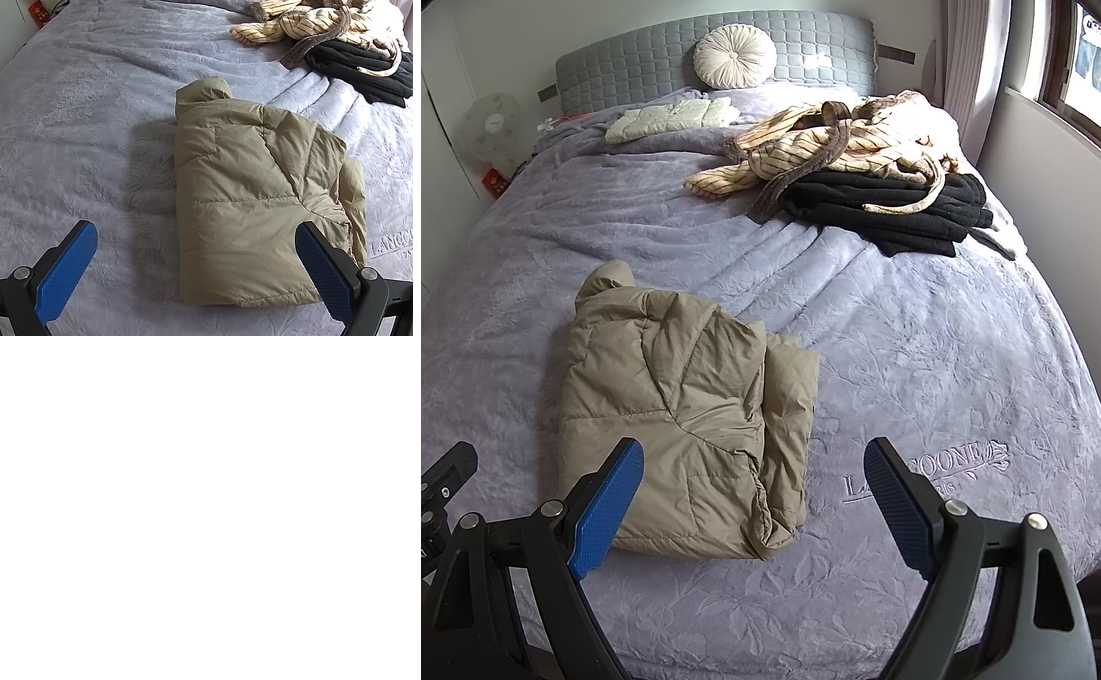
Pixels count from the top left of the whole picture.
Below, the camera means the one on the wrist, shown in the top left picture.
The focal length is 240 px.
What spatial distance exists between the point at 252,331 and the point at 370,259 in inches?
9.88

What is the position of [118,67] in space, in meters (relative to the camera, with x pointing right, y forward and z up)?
(-0.266, 0.641, 0.300)

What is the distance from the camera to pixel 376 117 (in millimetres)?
529

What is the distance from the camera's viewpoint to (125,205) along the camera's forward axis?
0.416m

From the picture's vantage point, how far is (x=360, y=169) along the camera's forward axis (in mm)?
361

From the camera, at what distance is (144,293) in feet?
1.081

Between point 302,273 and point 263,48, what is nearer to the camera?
point 302,273

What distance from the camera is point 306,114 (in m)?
0.523

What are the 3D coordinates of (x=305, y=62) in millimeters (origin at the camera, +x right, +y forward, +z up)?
(299, 618, 307)

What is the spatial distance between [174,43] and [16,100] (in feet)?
1.874

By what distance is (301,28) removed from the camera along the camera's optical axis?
0.565 metres

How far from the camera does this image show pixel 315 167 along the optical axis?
0.321 meters

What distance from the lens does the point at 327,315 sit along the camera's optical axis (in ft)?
0.966

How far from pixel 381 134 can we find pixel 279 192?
1.390 feet

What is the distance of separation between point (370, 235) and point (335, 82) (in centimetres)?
42.4

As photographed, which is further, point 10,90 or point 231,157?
point 10,90

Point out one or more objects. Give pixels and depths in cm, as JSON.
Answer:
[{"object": "lilac bedspread", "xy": [46, 122], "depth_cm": 52.7}]

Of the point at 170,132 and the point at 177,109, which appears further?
the point at 170,132
